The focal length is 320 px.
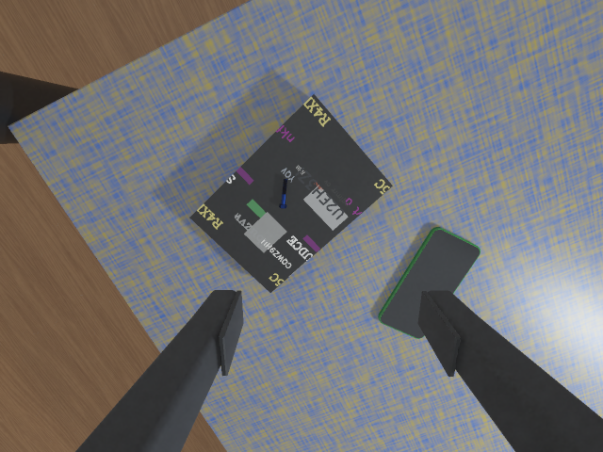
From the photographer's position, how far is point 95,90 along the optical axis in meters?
0.36

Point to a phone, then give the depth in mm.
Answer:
(428, 272), 424 mm

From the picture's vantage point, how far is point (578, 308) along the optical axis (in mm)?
452

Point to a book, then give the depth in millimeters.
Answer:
(311, 198), 375 millimeters

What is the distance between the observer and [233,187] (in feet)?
1.22

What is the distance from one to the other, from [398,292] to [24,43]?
1192 millimetres

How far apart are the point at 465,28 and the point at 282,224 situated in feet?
0.99

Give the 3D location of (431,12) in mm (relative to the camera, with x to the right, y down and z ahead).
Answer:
(143, -236, 349)

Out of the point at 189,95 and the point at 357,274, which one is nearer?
the point at 189,95

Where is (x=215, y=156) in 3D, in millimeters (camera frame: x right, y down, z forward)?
(-105, -85, 386)

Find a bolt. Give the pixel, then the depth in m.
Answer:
(284,195), 0.367 m

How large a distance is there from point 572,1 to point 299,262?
0.42 metres

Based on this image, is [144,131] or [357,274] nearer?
[144,131]

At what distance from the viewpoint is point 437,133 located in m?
0.38

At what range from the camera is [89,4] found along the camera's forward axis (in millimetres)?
872

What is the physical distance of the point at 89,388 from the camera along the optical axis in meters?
1.21

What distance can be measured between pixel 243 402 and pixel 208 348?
0.47 metres

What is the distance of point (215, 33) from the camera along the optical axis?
351 millimetres

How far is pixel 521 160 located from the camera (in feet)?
1.29

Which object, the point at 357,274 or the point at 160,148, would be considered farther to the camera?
the point at 357,274
